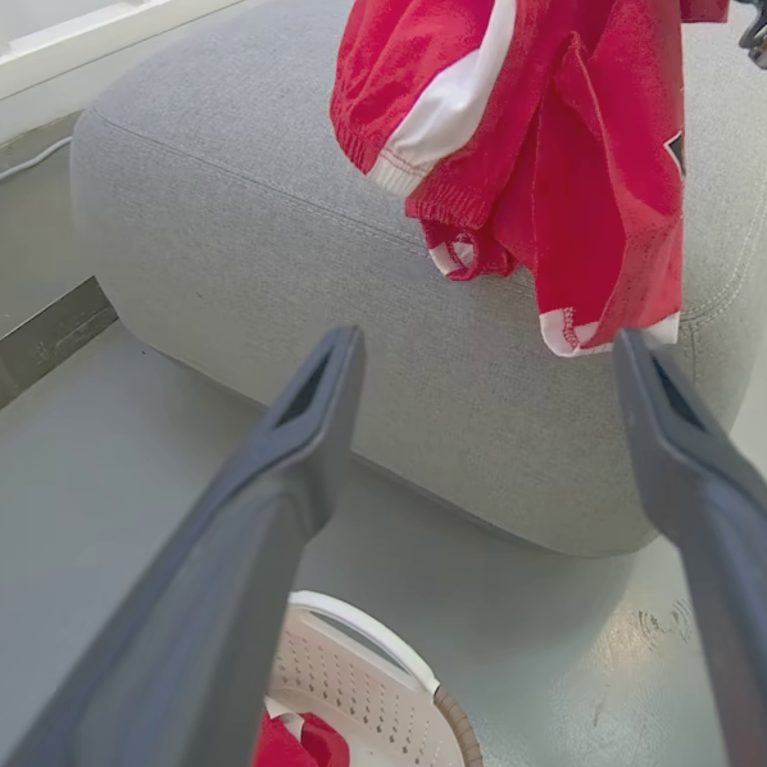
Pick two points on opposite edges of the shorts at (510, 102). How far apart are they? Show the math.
Physical size ≈ 14.2 cm
Edge pixels: (335, 75), (683, 129)
Apparent size = √((683 − 335)² + (129 − 75)²) = 352 px
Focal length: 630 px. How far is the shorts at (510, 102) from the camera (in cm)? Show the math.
Distance = focal length × physical size ÷ apparent size = 630 × 14.2 ÷ 352 = 25.4 cm
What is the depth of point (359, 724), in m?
0.458
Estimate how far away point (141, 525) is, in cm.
56.5
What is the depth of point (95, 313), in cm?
69.9
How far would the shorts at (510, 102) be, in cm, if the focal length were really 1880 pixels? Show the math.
Distance = focal length × physical size ÷ apparent size = 1880 × 14.2 ÷ 352 = 75.8 cm
